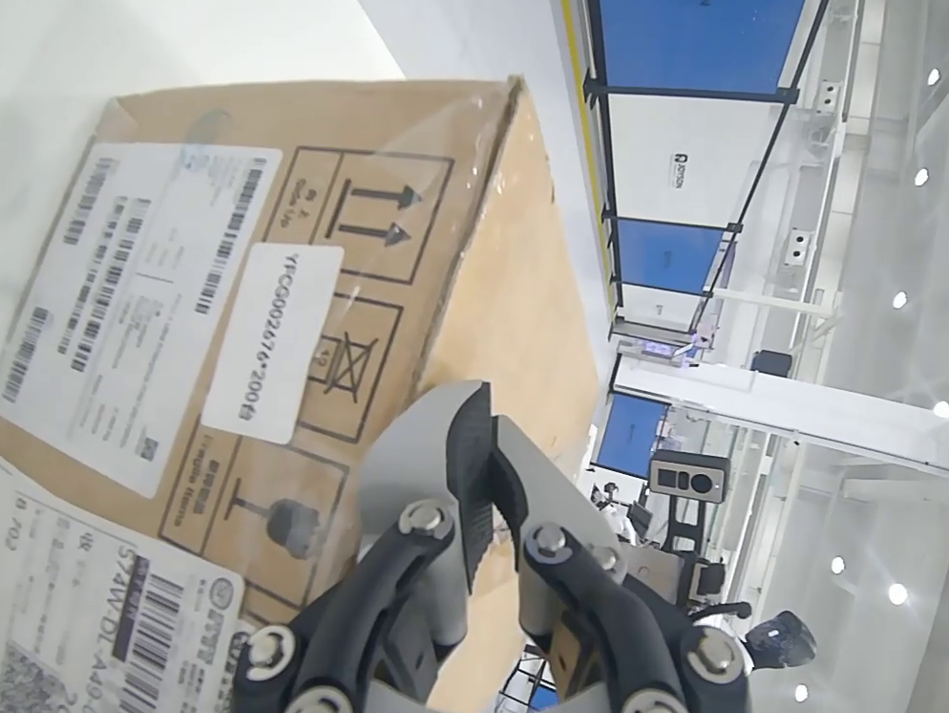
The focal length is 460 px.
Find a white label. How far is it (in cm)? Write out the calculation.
Pixel: (114, 334)
Endpoints: (68, 454), (183, 147)
Span in the image = sqrt((183 - 68)**2 + (454 - 147)**2) = 328 px
True span ~ 9.7 cm
Distance from the camera = focal length * true span / span in the image = 460 * 9.7 / 328 = 13.6 cm
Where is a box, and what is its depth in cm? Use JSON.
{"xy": [262, 268], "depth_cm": 11.7}
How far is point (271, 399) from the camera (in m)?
0.108
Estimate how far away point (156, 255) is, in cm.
12.9
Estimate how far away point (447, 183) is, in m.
0.107
